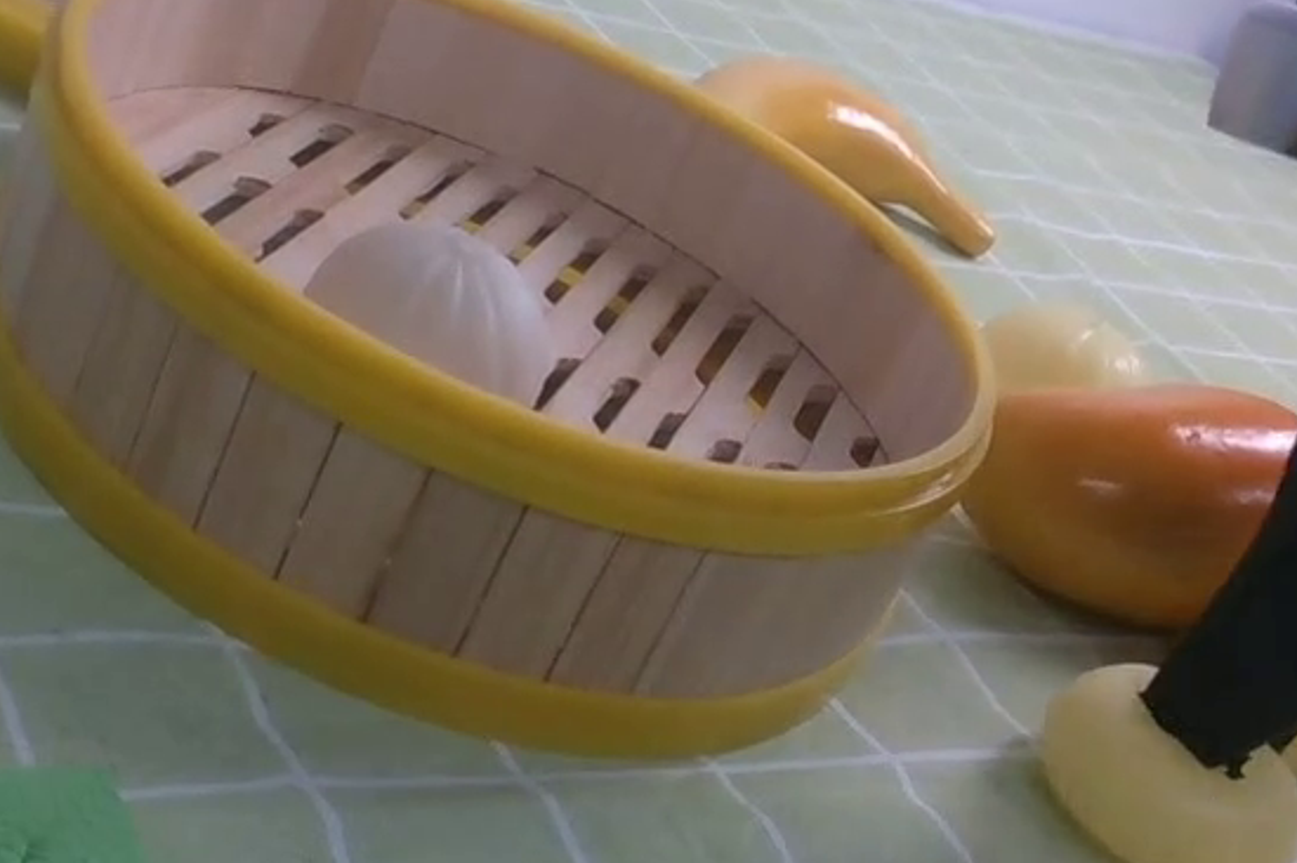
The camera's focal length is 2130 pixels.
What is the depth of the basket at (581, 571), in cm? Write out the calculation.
Actual span ≈ 19.3 cm
Edges: (23, 141), (900, 580)
Span in pixels = sqrt((900 - 23)^2 + (580 - 141)^2) = 981 px
Depth = focal length * actual span / span in pixels = 2130 * 19.3 / 981 = 41.9 cm
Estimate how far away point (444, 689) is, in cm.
39.6
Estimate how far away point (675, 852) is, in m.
0.395
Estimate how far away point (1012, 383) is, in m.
0.577
